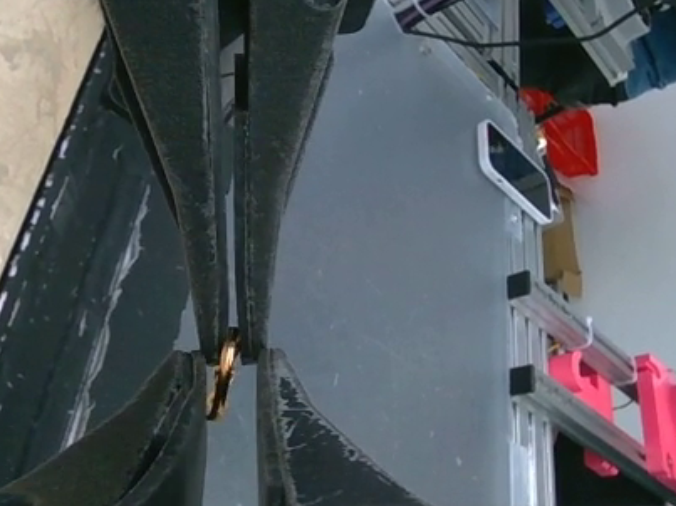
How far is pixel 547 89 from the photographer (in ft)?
5.50

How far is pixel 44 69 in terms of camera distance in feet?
1.42

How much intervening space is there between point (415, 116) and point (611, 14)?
2.609 ft

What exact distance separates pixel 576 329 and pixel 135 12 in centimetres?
81.8

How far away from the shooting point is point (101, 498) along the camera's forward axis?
0.236ft

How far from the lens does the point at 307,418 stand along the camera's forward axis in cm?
10.3

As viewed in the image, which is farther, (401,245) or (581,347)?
(581,347)

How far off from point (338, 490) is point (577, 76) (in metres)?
1.61

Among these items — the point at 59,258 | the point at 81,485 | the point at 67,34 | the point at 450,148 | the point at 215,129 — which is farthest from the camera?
the point at 450,148

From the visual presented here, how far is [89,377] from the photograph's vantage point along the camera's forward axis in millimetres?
387

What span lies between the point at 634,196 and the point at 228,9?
124.88 inches

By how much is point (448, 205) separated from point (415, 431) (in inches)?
10.13

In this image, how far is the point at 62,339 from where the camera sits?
1.261ft

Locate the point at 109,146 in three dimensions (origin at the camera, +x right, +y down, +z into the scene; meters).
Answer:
(-0.146, -0.068, 0.449)

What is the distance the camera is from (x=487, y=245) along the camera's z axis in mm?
801

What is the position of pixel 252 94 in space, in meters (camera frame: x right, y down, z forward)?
(-0.014, -0.026, 0.118)

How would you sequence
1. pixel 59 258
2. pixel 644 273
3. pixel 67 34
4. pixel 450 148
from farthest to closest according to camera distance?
1. pixel 644 273
2. pixel 450 148
3. pixel 67 34
4. pixel 59 258

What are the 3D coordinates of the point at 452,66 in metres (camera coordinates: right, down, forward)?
(0.134, -0.224, 0.876)

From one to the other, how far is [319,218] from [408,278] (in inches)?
4.70

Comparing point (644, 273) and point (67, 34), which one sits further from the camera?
point (644, 273)

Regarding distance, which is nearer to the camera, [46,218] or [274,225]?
[274,225]

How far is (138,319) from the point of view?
1.385 ft

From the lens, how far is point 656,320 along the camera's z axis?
2727 mm
